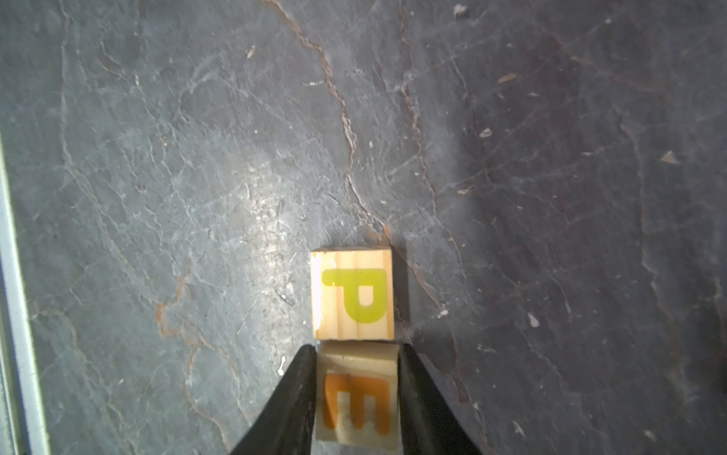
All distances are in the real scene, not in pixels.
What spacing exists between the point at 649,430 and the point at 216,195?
0.19 meters

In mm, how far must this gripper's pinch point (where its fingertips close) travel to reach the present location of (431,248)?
50

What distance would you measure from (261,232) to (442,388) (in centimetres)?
9.6

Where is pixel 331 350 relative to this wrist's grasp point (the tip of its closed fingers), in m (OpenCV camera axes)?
(-0.010, -0.007, -0.004)

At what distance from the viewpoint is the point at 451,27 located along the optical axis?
102 mm

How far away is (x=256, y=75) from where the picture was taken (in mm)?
108

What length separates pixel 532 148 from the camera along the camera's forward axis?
100 mm

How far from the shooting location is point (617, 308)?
9.8 centimetres

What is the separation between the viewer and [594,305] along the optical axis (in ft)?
0.32

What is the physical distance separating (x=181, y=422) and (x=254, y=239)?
0.273ft

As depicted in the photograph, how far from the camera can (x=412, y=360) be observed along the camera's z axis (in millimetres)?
84

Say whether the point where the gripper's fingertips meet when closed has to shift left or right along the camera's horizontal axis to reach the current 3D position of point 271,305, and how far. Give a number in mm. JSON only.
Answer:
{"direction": "left", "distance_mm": 37}

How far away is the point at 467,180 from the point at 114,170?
15.4 cm

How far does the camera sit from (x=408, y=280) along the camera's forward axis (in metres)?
0.10

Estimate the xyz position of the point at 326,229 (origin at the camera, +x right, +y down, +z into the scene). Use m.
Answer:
(-0.013, 0.003, 0.107)

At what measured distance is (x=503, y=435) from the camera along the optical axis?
0.333ft

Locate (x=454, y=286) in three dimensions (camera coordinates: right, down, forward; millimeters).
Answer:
(39, 25, 103)

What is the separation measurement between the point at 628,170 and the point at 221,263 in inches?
6.58

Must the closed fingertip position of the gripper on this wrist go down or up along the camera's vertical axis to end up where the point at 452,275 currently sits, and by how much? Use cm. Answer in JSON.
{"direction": "up", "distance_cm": 3.0}

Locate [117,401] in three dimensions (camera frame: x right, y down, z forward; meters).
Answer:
(-0.108, 0.076, 0.114)

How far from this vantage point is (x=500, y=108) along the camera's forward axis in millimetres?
101

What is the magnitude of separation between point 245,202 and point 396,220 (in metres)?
0.07
